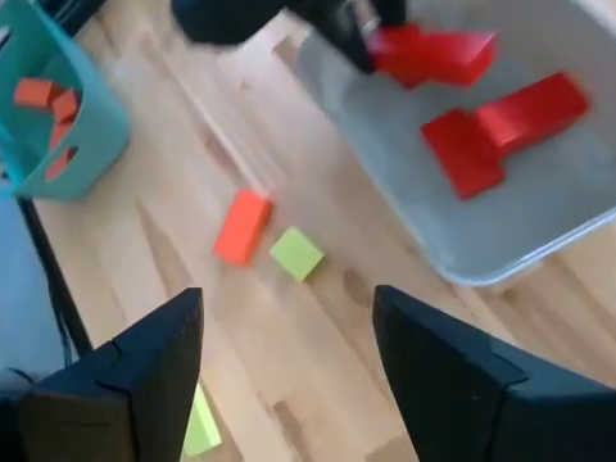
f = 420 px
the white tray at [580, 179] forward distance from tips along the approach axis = 16.8 cm
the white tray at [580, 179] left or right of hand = Right
